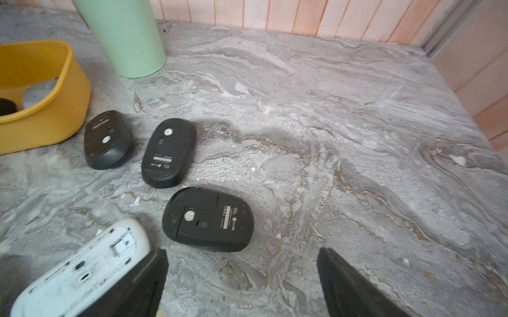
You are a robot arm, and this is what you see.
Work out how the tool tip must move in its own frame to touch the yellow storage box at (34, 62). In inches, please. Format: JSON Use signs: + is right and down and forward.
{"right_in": -13.6, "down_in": -3.4, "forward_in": 10.1}

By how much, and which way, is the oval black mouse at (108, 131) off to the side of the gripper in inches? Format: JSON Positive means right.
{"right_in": -7.2}

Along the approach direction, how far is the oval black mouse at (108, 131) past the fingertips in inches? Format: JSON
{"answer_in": 6.4}

